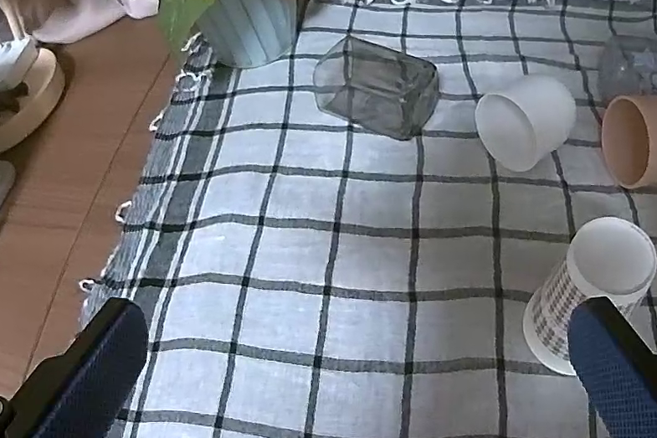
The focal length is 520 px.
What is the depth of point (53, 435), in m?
0.064
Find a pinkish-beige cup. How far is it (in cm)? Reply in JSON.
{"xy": [654, 136], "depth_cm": 33.5}
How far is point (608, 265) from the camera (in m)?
0.243
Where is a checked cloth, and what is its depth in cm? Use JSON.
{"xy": [342, 420], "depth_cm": 28.8}
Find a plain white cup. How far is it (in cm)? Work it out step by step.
Position in the image: (528, 118)
Endpoints: (503, 88), (551, 151)
Size in the image = √((551 − 503)² + (151 − 88)²) = 79 px
Real size ≈ 6.1 cm
Depth = focal length × real size ÷ size in the image = 520 × 6.1 ÷ 79 = 40.2 cm
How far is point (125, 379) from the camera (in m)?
0.092
